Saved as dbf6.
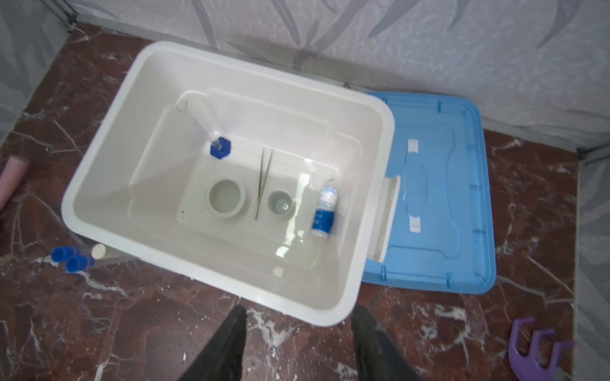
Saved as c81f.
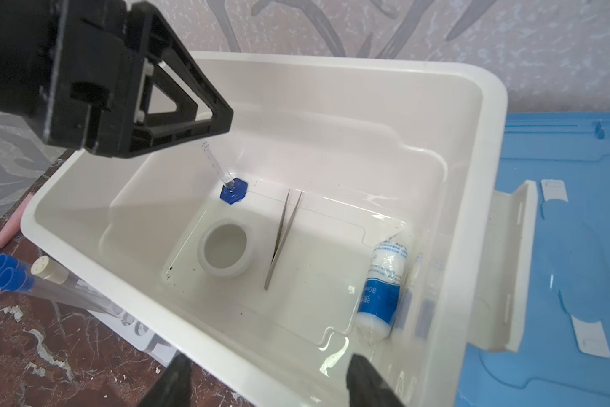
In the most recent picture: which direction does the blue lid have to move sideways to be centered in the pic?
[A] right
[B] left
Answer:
A
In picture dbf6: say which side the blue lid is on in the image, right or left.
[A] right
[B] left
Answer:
A
